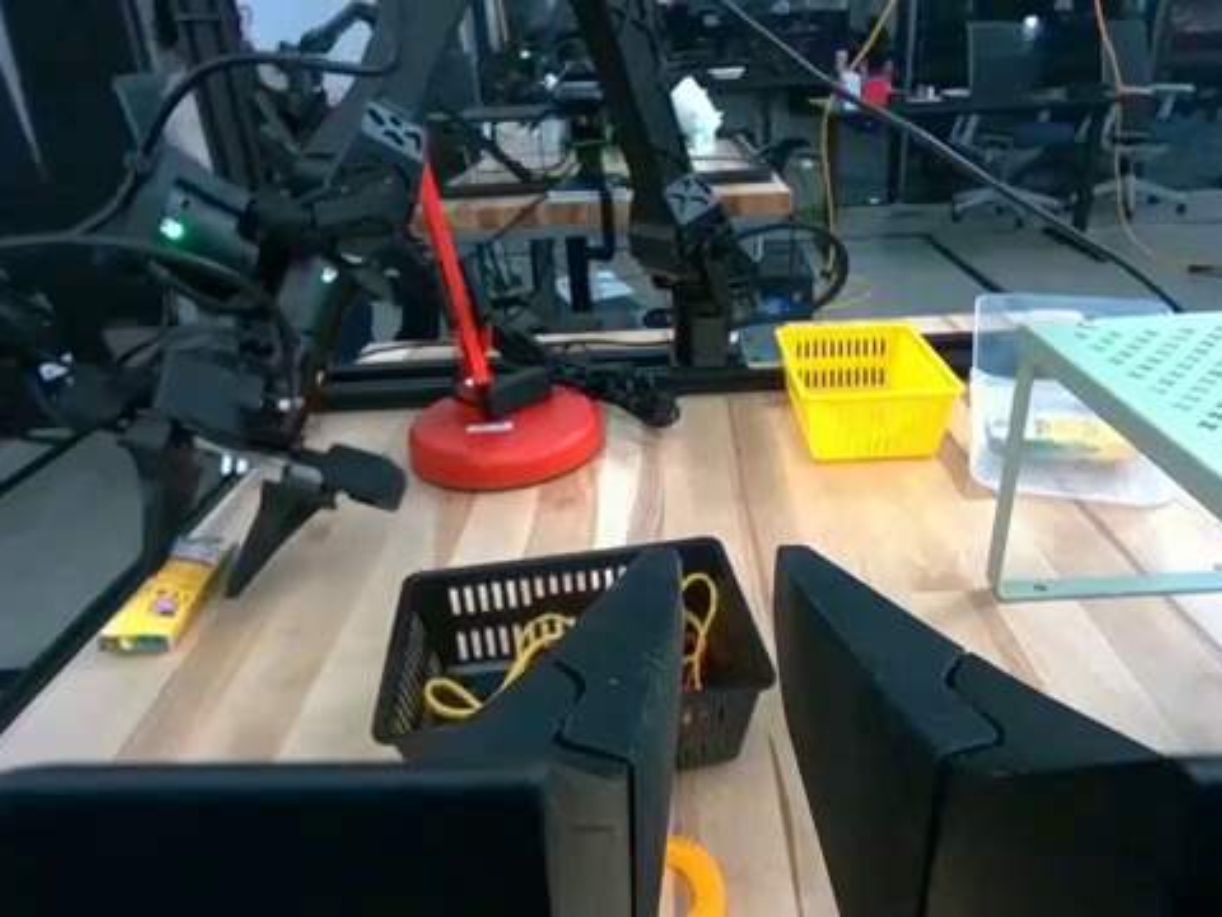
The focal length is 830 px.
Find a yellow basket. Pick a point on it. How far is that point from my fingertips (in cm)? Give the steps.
Where the fingertips would meet: pixel (742, 595), depth ~ 10.9 cm
Yellow basket: pixel (884, 411), depth ~ 57.7 cm
Ahead = object depth - fingertip depth = 57.7 - 10.9 = 46.8 cm
Right of the fingertips ~ 14.4 cm
Down from the fingertips ~ -4.8 cm
Straight-line distance = sqrt(ahead**2 + right**2 + down**2) = sqrt(46.8**2 + 14.4**2 + (-4.8)**2) = 49.2 cm
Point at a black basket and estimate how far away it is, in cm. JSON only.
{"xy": [467, 602], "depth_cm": 40.4}
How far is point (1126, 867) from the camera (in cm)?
4.1
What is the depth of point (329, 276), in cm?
48.8
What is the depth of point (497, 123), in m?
1.808
